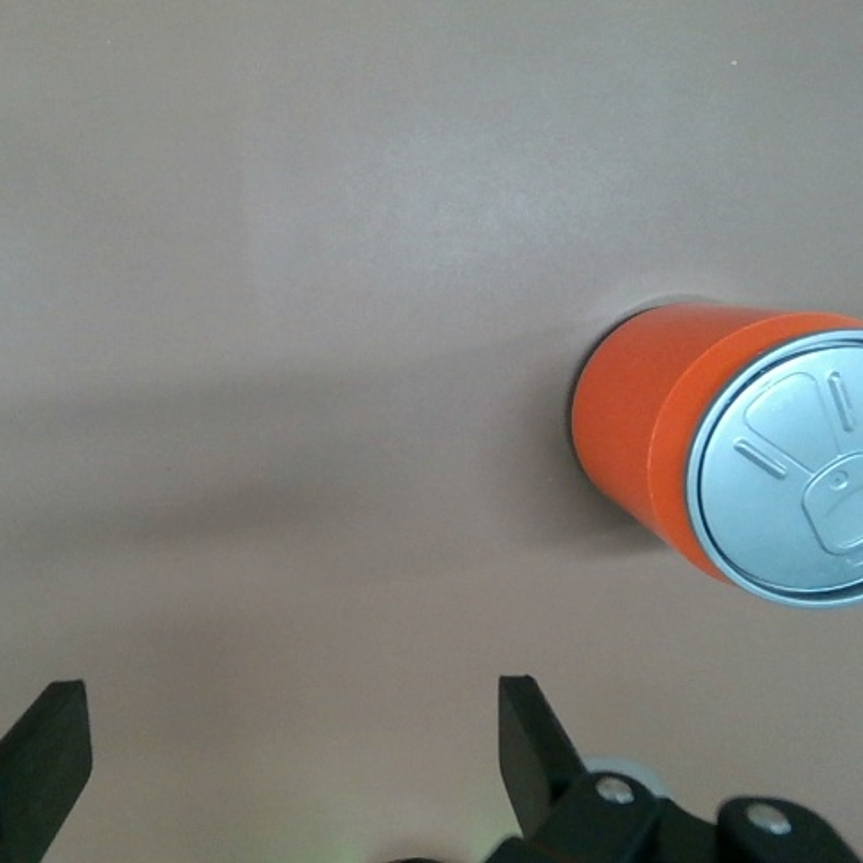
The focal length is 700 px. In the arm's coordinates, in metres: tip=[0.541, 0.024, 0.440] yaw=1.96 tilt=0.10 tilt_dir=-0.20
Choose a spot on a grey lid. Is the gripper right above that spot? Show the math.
Grey lid: pixel (800, 450)
Going straight down, the gripper lands at: (353, 399)
Gap right in the picture ≈ 0.263 m
Gap up in the picture ≈ 0.000 m
Picture right, in the arm's axes = (cos(yaw), sin(yaw)) = (cos(1.96), sin(1.96)) = (-0.379, 0.925)
Picture up, in the arm's axes = (-sin(yaw), cos(yaw)) = (-0.925, -0.379)
Move = gap right × picture right + gap up × picture up = 0.263 × (-0.379, 0.925) + 0.000 × (-0.925, -0.379) = (-0.100, 0.243) m
Goal = tip + move = (0.541, 0.024) + (-0.100, 0.243) = (0.441, 0.267) m
Length of the move = √((-0.100)² + 0.243²) = 0.263 m
Lined up (within 0.02 m)? 0.263 ≥ 0.02, so no
